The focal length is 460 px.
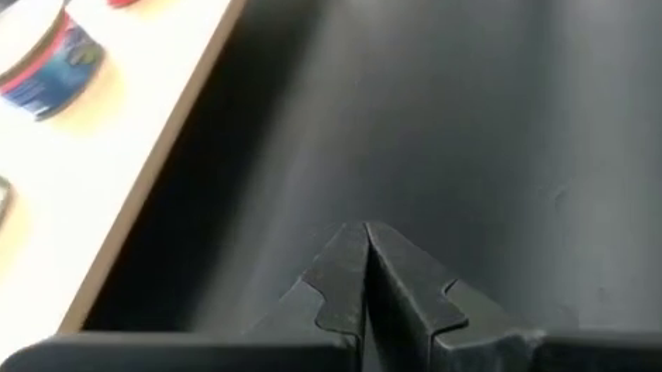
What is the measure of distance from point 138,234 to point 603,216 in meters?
0.252

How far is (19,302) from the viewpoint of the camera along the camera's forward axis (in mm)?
232

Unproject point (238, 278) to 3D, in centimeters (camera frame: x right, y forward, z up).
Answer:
(-4.8, 23.9, -4.8)

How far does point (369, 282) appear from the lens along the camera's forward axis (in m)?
0.088

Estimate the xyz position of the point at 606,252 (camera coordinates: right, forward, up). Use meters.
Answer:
(0.106, 0.176, -0.026)

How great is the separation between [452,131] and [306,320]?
18.5 centimetres

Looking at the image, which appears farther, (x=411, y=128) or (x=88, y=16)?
(x=88, y=16)

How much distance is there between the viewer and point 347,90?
0.894 feet

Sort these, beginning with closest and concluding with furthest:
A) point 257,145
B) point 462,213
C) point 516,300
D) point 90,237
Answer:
point 516,300 → point 462,213 → point 90,237 → point 257,145

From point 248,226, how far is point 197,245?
0.034 m

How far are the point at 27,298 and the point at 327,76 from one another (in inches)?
8.05

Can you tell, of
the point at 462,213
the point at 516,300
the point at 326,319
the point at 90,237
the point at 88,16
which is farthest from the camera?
the point at 88,16

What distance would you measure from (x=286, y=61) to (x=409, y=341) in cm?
26.5

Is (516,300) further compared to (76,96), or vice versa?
(76,96)

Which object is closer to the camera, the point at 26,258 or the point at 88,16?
the point at 26,258

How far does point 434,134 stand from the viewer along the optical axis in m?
0.233

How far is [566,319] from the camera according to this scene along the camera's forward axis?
0.171 meters

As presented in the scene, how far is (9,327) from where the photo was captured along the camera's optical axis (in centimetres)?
22.6

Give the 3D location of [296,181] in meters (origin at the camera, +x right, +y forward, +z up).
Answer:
(-0.019, 0.255, 0.003)

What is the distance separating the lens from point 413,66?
0.857ft

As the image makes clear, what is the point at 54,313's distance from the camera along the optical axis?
0.217 meters

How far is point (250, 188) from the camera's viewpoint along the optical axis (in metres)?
0.267

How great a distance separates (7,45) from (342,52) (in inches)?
8.82
